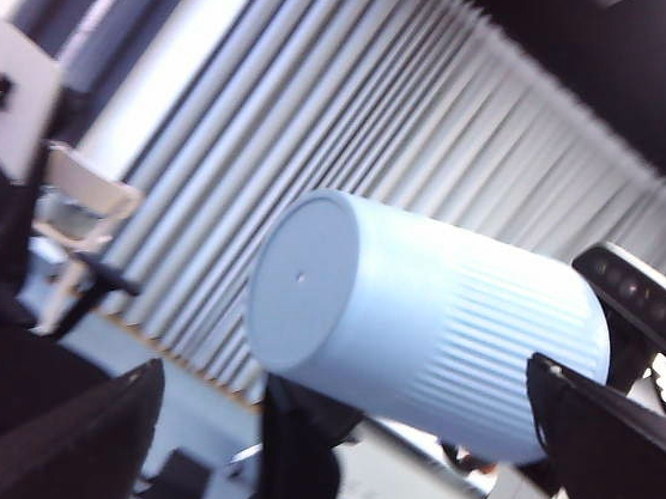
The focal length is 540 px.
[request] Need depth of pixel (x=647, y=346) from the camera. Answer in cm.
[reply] 26.8 cm
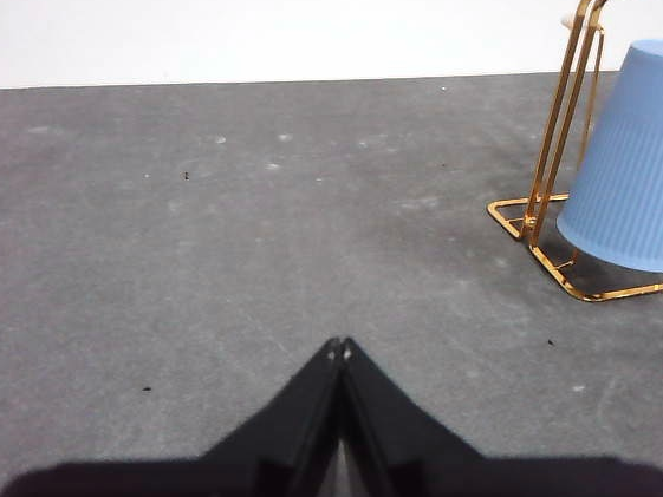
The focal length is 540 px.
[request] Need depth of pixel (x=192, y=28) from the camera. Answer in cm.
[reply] 68.9 cm
